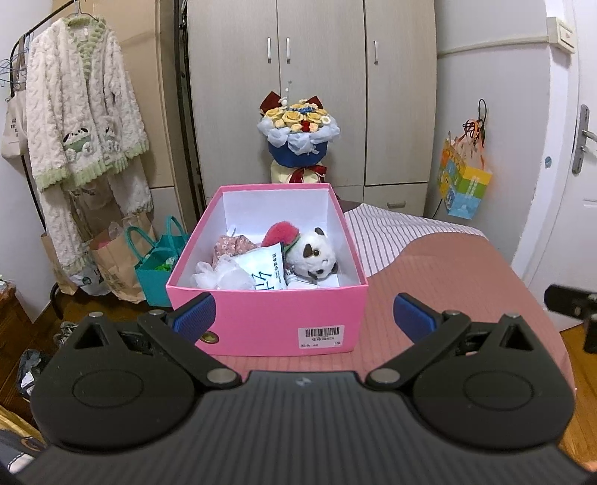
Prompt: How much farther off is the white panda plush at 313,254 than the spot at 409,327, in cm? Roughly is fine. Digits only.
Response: 28

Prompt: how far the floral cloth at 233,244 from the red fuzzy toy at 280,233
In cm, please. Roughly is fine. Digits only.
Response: 7

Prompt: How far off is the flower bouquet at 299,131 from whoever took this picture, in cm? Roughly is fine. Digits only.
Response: 81

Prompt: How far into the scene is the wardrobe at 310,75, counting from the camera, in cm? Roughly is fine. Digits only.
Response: 96

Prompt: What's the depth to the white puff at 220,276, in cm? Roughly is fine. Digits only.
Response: 30

